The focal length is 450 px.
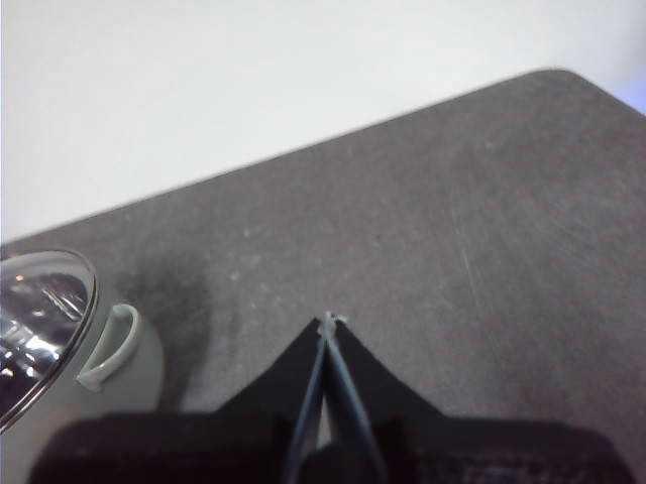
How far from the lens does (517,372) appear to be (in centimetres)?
38.3

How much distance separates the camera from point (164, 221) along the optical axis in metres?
0.72

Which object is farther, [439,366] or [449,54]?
[449,54]

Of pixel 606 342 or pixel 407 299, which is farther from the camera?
pixel 407 299

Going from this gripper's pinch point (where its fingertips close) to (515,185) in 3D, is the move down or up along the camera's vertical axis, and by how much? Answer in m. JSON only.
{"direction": "up", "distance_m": 0.094}

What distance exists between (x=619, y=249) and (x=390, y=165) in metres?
0.31

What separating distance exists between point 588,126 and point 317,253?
0.39m

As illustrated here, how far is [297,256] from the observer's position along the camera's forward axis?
569mm

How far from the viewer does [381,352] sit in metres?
0.43

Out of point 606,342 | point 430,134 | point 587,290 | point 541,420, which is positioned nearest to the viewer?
point 541,420

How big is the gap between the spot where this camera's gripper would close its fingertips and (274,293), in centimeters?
40.5

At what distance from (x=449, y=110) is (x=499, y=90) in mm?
87

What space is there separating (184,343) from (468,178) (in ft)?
1.32

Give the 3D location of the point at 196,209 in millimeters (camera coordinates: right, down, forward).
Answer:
(-213, -50, 719)

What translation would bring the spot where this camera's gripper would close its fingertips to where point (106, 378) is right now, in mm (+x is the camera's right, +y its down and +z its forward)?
(-177, 83, 227)

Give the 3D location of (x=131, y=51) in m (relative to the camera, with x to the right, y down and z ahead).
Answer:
(-0.276, -0.262, 0.634)

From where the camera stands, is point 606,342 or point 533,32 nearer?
point 606,342

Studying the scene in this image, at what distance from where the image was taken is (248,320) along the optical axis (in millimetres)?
512

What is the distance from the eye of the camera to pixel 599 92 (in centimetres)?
65.3

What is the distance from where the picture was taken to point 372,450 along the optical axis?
72 mm

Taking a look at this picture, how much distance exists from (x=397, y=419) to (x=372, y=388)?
0.03 meters

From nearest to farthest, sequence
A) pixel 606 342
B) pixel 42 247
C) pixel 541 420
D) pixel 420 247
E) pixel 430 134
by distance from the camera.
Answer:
pixel 541 420 → pixel 606 342 → pixel 420 247 → pixel 430 134 → pixel 42 247

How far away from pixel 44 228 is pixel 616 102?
919 mm

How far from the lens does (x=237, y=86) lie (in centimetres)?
68.7

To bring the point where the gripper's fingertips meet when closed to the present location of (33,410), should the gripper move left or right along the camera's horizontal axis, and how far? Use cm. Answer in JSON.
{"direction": "left", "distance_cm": 21.1}

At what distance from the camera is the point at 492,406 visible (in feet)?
1.21

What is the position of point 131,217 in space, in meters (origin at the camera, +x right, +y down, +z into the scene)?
(-0.329, -0.039, 0.755)
